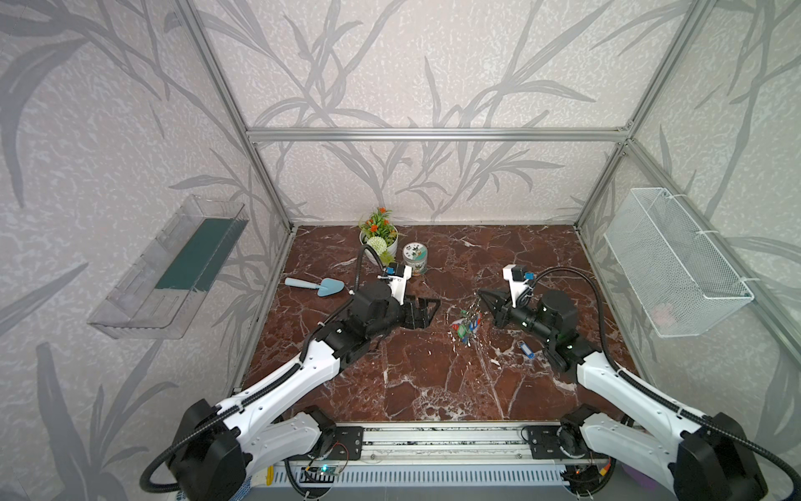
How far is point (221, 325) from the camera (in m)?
0.880
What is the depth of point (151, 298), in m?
0.646
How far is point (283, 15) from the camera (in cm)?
75.1
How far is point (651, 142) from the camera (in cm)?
91.5
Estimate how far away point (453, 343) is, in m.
0.924
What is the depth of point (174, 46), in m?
0.714
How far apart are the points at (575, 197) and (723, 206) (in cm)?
51.8
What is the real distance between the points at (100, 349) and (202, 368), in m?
0.280
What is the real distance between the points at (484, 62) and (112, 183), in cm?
88.5
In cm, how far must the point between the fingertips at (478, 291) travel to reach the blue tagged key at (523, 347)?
27.5
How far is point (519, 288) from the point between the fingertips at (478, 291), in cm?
12.1
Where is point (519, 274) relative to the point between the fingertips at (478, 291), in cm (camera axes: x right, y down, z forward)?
6.7, -5.1, -11.3
